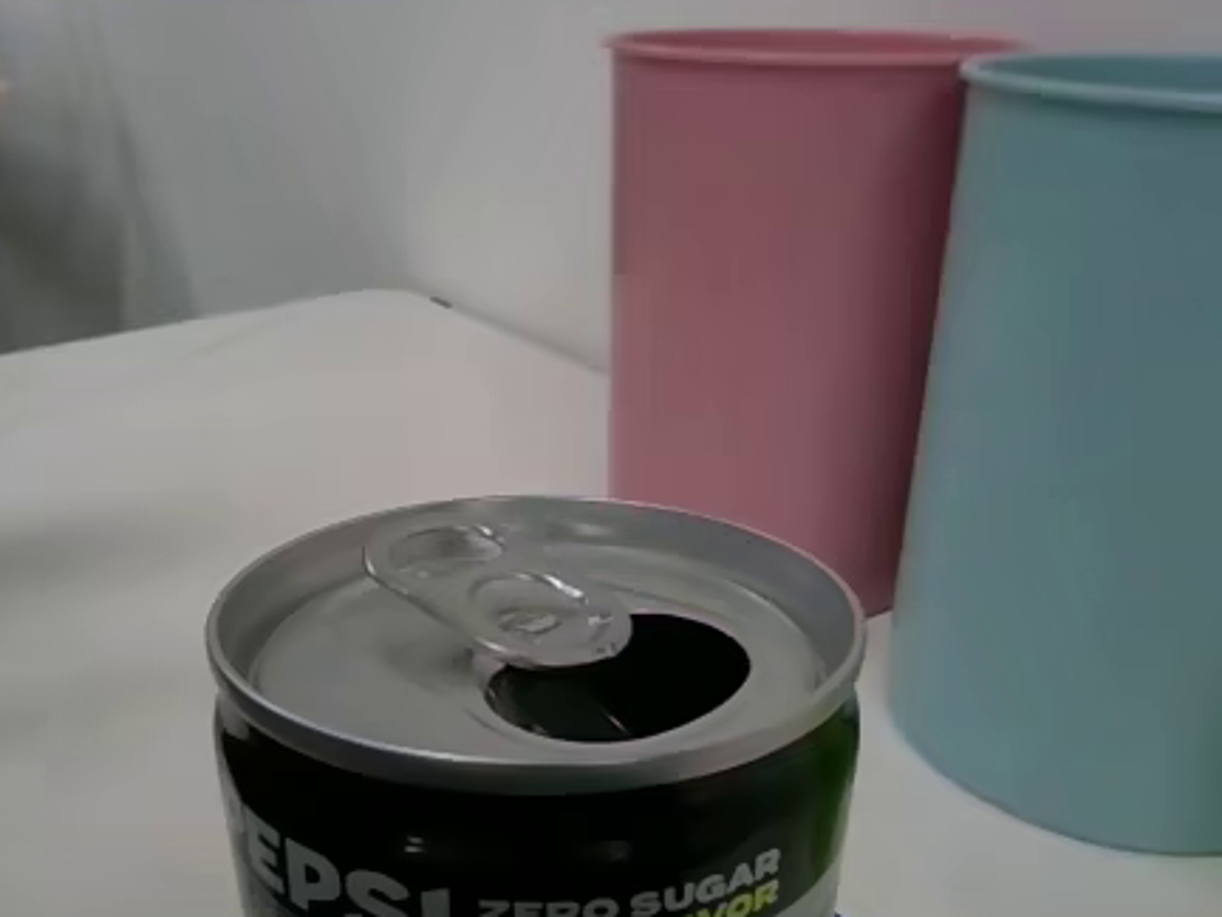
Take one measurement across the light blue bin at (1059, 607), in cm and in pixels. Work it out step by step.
Actual size ≈ 25.6 cm
Edge pixels: (1056, 58), (1056, 827)
Size in the image = 827 - 58 = 769 px
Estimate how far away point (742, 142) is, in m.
0.38
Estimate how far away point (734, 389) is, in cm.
42.8
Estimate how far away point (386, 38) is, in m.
0.86
